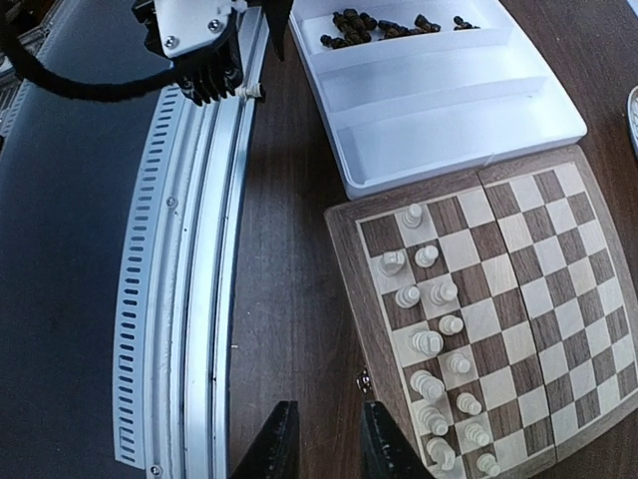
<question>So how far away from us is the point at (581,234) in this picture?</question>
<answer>26.1 centimetres</answer>
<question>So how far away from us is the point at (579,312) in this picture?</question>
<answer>24.4 centimetres</answer>
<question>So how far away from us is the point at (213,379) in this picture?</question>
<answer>27.7 centimetres</answer>
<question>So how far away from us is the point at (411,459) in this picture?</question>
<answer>6.1 centimetres</answer>
